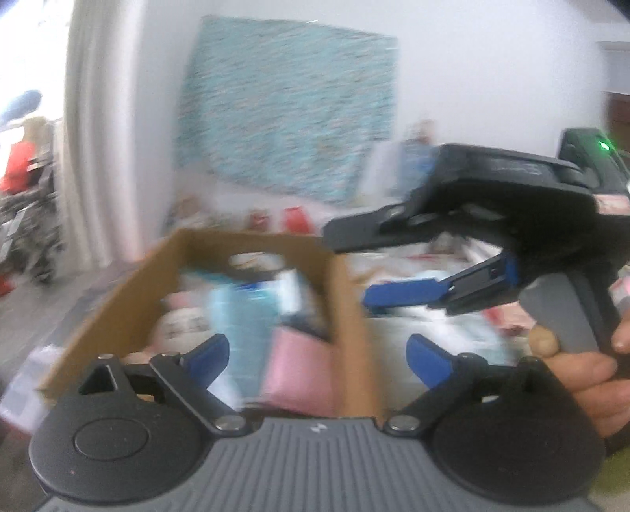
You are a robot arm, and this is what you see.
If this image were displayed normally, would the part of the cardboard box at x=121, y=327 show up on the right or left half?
left
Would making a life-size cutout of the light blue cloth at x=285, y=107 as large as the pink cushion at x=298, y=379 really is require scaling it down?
yes
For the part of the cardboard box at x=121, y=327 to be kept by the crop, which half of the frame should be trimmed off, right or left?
right
